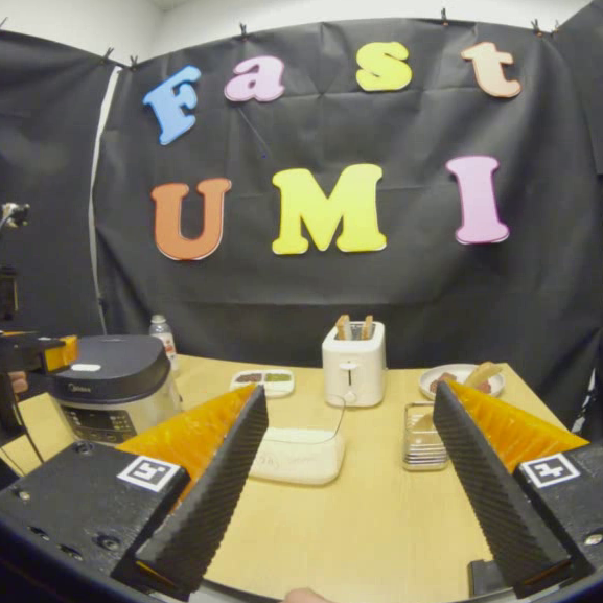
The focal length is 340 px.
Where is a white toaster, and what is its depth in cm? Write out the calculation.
Location: (352, 356)
Edges: (323, 364), (386, 364)
Apparent size = 386 − 323 = 63 px
True size ≈ 13.0 cm
Depth = focal length × true size / apparent size = 340 × 13.0 / 63 = 70.2 cm
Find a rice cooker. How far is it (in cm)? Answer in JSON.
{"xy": [115, 390], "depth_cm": 37.1}
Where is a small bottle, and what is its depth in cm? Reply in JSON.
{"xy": [161, 330], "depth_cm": 78.1}
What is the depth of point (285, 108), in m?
1.060
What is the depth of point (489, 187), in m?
0.960
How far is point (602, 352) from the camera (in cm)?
85.1
